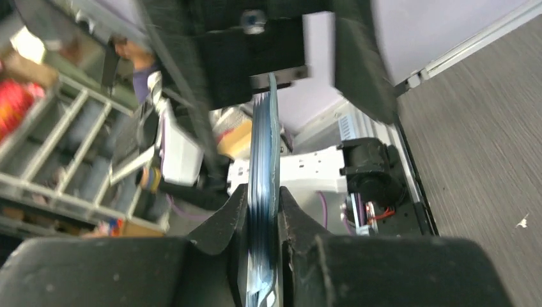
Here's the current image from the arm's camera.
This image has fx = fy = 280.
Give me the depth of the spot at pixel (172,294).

3 centimeters

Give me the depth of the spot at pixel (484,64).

48 centimeters

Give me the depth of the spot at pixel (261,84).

20 centimeters

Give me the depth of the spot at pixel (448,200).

43 centimeters

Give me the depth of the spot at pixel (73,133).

337 centimeters

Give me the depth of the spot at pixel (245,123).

89 centimeters

